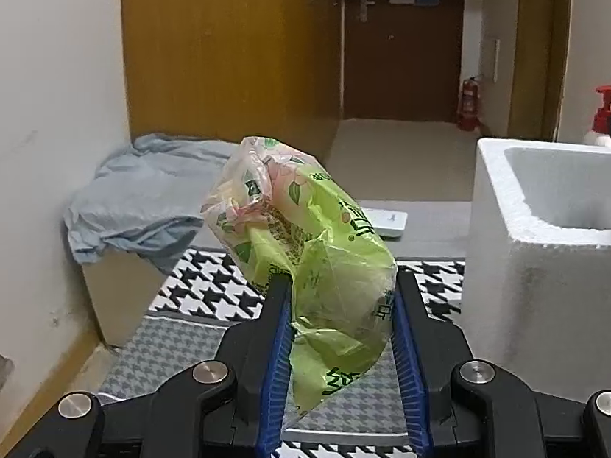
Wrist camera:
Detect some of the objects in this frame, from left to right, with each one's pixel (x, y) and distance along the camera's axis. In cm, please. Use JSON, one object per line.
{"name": "grey cloth", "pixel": [146, 199], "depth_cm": 118.4}
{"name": "red fire extinguisher", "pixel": [468, 109], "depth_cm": 378.6}

